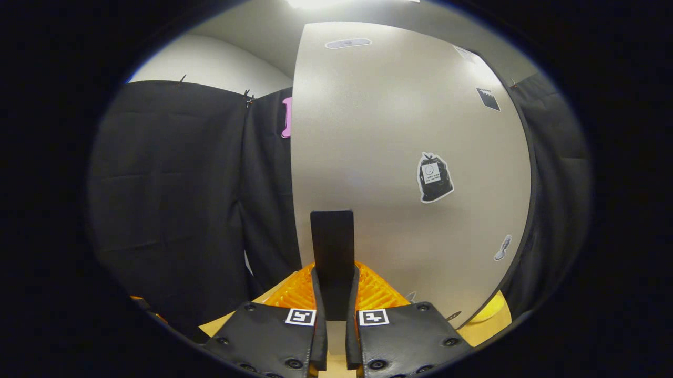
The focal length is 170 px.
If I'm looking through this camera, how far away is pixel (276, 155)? ~1099 mm.
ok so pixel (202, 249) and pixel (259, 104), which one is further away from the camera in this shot Pixel (259, 104).
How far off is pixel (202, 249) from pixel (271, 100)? ~1384 mm.
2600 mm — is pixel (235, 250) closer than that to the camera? Yes.
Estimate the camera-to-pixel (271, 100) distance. ~1089 mm.
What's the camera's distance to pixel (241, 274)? ~1067 mm.
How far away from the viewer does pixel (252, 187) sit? ~1103 mm.
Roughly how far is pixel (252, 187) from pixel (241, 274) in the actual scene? ~829 mm.
